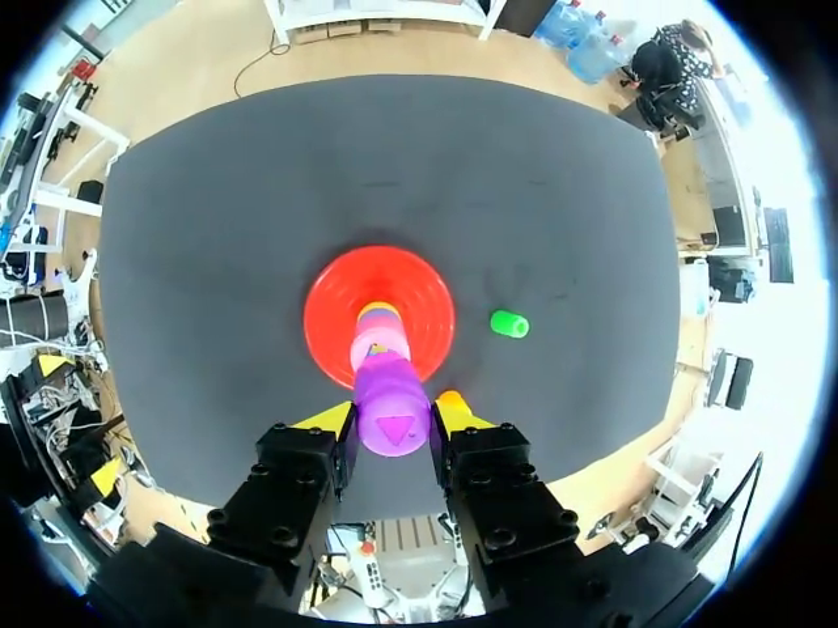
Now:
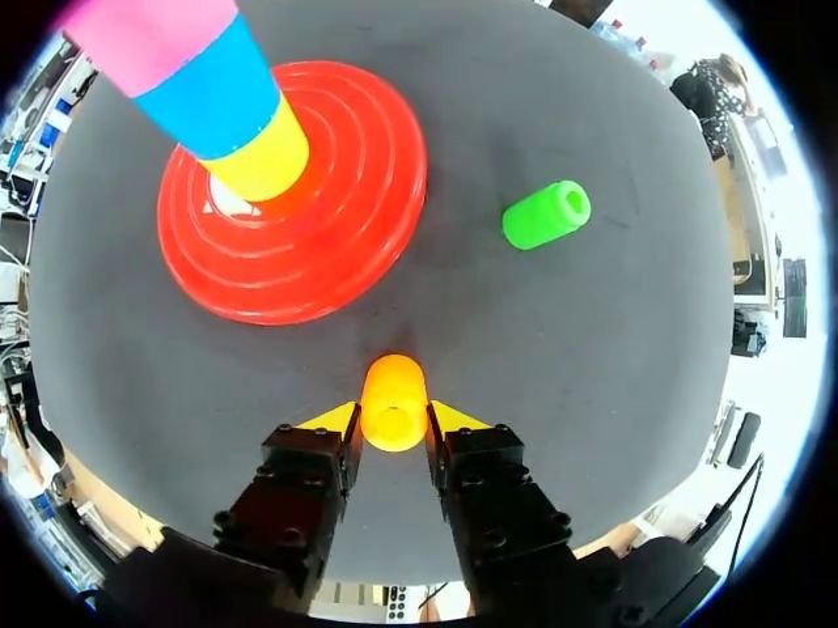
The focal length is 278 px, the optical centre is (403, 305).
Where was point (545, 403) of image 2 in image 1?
[523, 398]
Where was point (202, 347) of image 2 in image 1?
hidden
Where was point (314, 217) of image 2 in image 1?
[415, 351]
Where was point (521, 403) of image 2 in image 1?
[511, 400]
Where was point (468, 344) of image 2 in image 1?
[483, 381]
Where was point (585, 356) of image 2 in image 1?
[542, 373]
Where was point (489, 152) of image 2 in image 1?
[485, 285]
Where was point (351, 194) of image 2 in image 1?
[429, 337]
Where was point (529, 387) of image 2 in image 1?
[513, 393]
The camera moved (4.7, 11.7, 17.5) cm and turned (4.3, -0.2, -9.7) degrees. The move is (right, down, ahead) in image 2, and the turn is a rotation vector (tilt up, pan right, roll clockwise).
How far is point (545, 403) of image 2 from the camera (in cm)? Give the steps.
Same point in image 1: (523, 398)
Lens distortion: too large to triangulate
Estimated depth ≈ 16.2 cm
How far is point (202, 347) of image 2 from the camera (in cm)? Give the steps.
Same point in image 1: hidden, so can't triangulate
Estimated depth ≈ 14.2 cm
